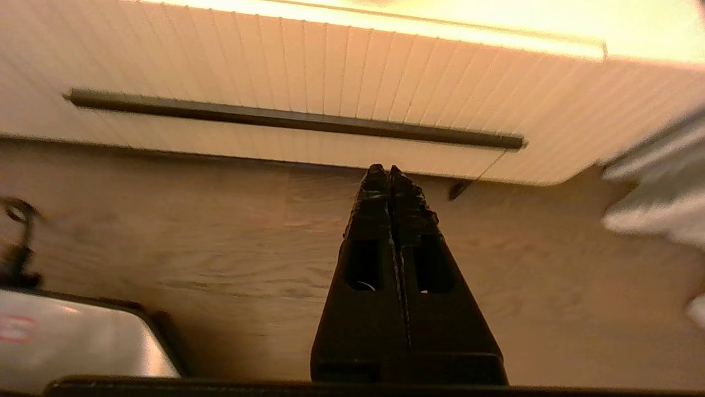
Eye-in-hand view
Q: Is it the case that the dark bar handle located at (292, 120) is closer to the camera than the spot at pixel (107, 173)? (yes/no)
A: yes
